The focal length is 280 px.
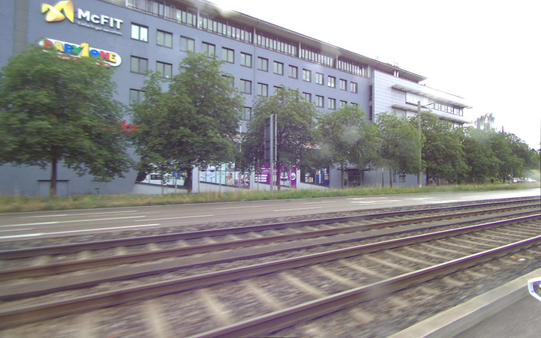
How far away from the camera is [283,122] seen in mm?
24911

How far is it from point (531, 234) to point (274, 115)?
17.8 meters

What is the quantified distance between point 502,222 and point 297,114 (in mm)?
17532

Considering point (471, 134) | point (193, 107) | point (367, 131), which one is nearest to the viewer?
point (193, 107)

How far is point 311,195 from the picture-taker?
22865 millimetres

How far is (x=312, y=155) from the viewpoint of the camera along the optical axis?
93.4 ft

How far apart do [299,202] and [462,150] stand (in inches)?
1488

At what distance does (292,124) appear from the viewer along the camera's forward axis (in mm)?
25611

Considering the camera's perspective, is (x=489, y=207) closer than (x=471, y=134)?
Yes

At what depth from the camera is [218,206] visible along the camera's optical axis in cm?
1495

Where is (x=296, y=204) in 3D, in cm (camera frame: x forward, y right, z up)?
(1456, 126, -170)

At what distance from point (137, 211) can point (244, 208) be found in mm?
5008

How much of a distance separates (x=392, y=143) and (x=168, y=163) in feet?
88.8

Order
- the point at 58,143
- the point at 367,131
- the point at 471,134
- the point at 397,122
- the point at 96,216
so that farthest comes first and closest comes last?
the point at 471,134
the point at 397,122
the point at 367,131
the point at 58,143
the point at 96,216

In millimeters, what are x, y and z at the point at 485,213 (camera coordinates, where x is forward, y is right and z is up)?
(9873, 7583, -1461)

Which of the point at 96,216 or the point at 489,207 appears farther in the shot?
the point at 489,207

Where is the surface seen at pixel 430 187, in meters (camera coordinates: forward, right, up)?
(32.64, 18.60, -1.83)

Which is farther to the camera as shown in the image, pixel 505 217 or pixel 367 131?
pixel 367 131

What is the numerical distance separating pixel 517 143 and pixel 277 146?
170 feet

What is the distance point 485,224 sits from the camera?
8371 millimetres

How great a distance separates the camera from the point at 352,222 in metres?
8.08

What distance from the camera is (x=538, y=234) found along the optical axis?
266 inches

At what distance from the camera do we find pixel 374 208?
1178cm
